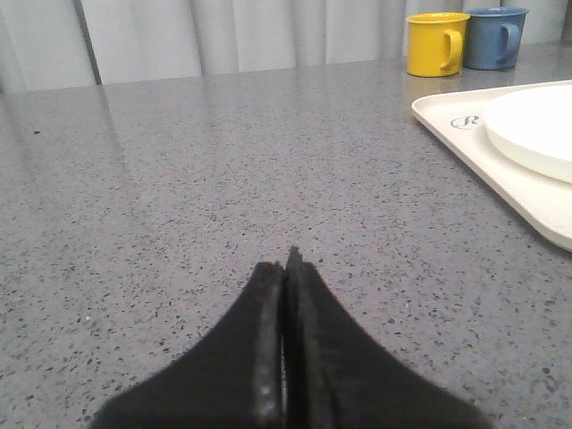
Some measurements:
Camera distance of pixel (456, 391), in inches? 6.5 inches
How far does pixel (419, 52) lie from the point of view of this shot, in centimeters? 56.7 centimeters
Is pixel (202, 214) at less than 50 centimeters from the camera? Yes
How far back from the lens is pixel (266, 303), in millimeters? 95 millimeters
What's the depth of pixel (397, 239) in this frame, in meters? 0.254 meters
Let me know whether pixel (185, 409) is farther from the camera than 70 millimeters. No
